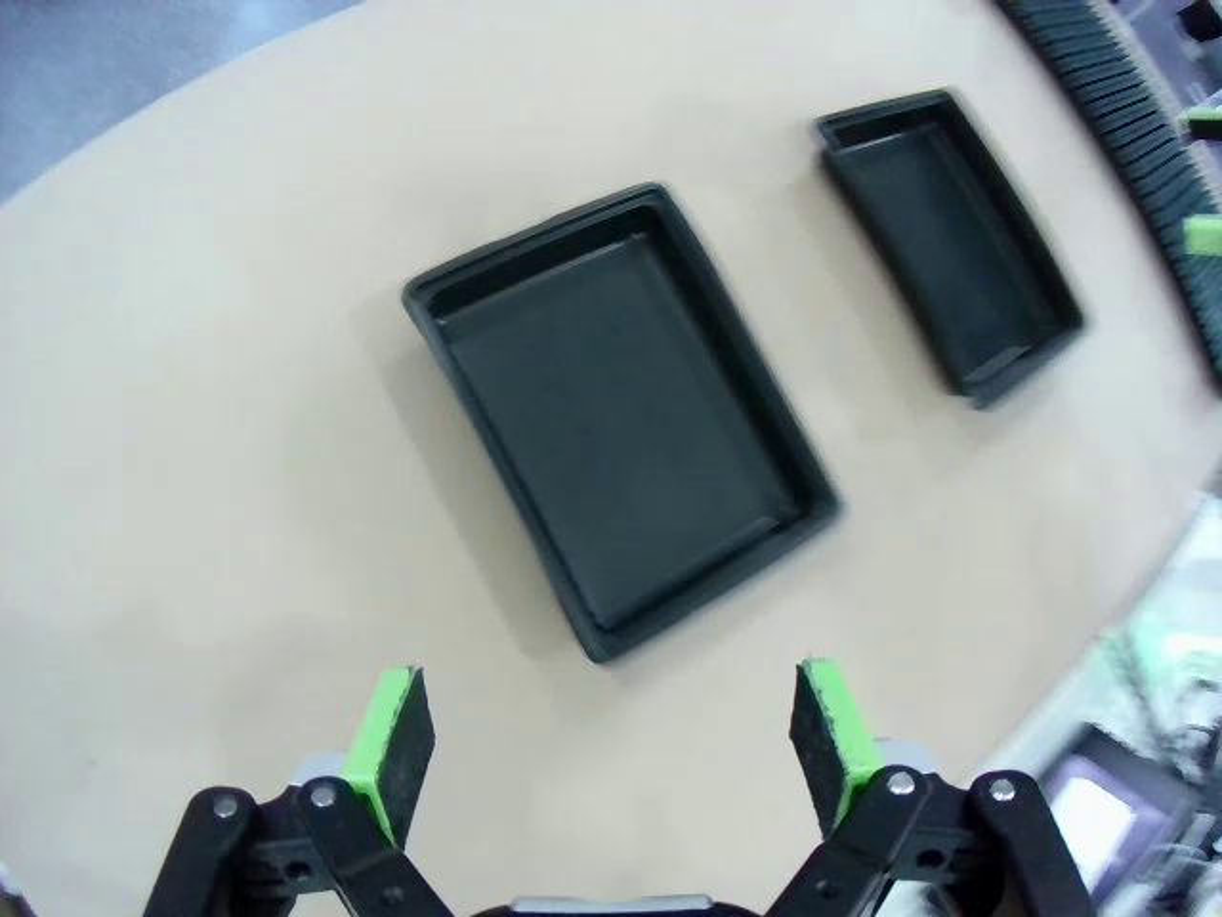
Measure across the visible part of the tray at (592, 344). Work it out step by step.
Actual size ≈ 18.6 cm
Edges: (530, 229), (720, 593)
Size in the image = √((720 - 530)² + (593 - 229)²) = 411 px
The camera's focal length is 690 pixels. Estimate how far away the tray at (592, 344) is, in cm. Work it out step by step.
Depth = focal length · actual size / size in the image = 690 · 18.6 / 411 = 31.2 cm
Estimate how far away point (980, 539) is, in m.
0.367
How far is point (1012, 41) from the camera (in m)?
0.438
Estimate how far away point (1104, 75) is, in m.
0.435
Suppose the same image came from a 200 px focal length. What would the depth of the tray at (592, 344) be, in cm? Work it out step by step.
Depth = focal length · actual size / size in the image = 200 · 18.6 / 411 = 9.1 cm
